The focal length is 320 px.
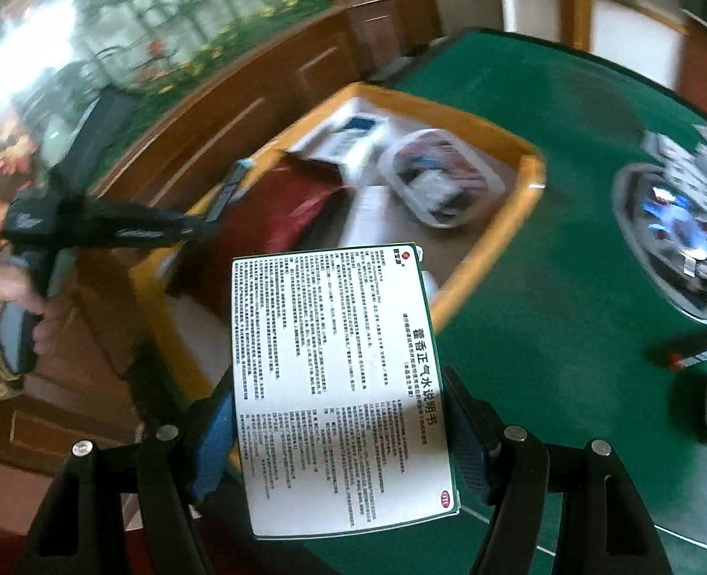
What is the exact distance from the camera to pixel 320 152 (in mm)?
267

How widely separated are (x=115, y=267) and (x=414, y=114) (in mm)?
885

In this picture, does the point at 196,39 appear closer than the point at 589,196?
No

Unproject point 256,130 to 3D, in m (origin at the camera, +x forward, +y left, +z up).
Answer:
(0.947, 0.321, 0.527)

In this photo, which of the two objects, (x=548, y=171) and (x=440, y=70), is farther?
(x=440, y=70)

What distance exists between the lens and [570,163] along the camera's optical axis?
0.842 ft

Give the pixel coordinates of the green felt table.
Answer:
(551, 151)

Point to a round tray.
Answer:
[675,224]

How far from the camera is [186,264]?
10.14 inches

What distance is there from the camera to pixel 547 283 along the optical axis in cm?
21.0

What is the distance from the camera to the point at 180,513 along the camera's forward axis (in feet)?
0.153

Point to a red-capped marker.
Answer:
[706, 348]

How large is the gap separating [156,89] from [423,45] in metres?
1.196

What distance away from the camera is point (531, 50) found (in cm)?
39.7

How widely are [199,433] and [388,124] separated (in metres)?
0.313

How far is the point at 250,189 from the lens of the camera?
27.9cm

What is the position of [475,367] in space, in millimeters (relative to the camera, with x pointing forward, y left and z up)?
(197, -81, -53)

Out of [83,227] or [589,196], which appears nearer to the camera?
[83,227]

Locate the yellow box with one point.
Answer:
(494, 250)

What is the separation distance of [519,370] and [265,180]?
26.4 cm

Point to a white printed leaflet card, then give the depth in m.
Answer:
[334,374], 0.100 m

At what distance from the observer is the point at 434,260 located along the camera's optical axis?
0.234 meters
